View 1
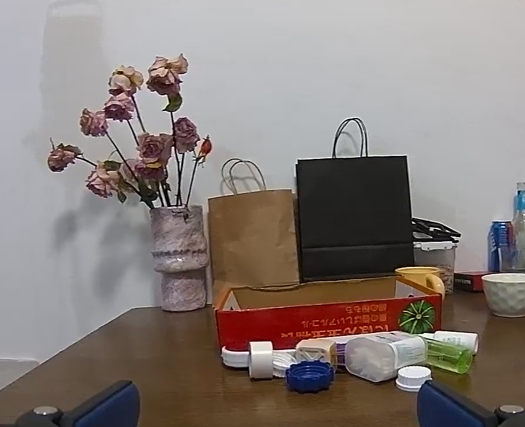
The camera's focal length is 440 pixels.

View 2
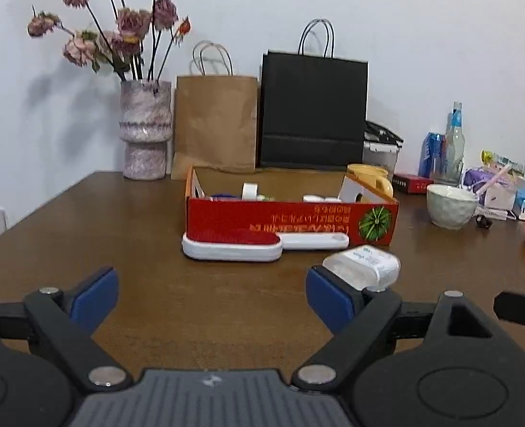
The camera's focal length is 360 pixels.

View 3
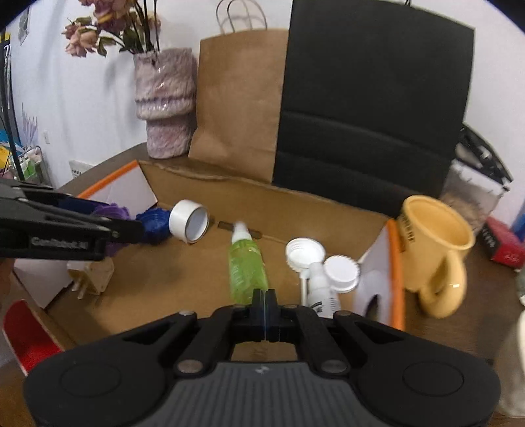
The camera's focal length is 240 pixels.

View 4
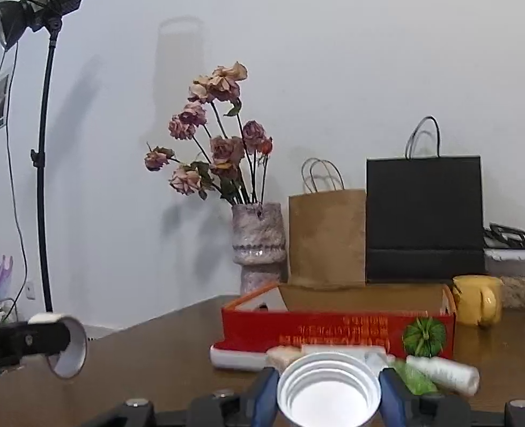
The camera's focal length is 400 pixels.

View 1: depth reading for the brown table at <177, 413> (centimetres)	41.6
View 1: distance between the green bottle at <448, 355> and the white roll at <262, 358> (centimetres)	22.3
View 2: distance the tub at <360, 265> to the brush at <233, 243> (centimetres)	16.3
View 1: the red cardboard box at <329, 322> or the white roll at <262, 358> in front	white roll
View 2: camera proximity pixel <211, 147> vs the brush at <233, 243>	brush at <233, 243>
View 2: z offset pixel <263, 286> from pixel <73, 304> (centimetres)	31.4
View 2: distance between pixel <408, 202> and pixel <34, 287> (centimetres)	78.5
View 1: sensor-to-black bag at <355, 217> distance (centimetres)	95.4
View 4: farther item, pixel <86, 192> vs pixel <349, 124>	pixel <86, 192>
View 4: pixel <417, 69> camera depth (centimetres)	89.7
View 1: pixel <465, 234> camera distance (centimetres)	104.5
